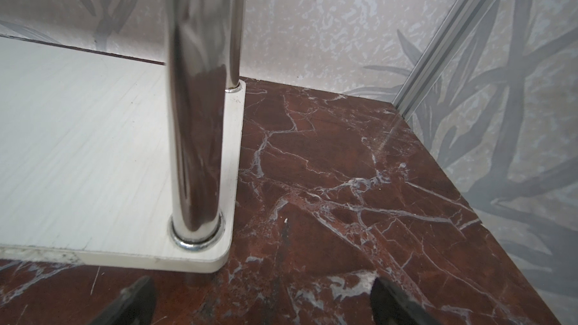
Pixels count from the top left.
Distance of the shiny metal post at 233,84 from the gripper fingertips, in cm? Close to 19 centimeters.
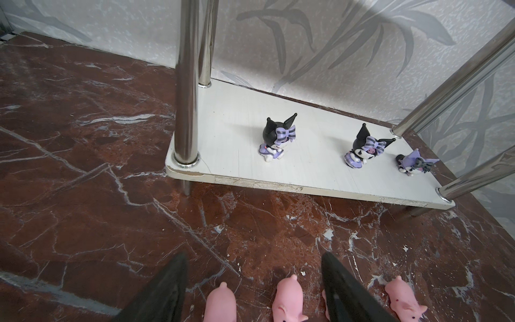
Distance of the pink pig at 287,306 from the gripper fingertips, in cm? Close to 13 centimeters.
